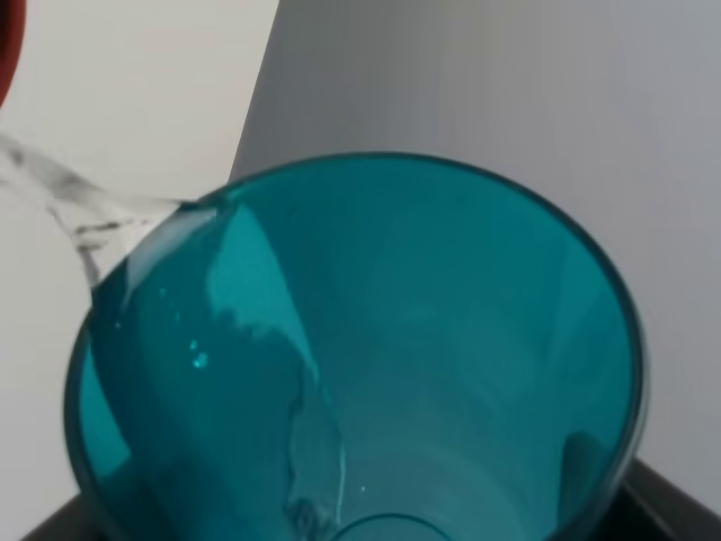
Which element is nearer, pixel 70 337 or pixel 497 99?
pixel 70 337

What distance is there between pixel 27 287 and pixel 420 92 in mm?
264

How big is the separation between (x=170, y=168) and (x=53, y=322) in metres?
0.090

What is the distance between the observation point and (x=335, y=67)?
18.01 inches

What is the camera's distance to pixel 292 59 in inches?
18.41

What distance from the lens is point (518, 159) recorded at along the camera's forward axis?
413 mm

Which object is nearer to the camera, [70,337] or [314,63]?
[70,337]

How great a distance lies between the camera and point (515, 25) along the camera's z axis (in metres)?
0.420

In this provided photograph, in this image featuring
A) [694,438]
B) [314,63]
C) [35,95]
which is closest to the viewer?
[35,95]

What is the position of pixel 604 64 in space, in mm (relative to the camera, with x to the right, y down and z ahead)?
(140, -120, 401)

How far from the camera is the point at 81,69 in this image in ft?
0.885

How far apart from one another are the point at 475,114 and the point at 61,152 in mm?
247

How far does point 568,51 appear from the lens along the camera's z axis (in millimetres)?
408

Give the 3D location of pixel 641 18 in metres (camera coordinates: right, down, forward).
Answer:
(0.159, -0.145, 0.396)

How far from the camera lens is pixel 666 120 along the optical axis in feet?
1.271

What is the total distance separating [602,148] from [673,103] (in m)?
0.044

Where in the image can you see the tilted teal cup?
(372, 373)

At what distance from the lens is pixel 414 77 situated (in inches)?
17.29
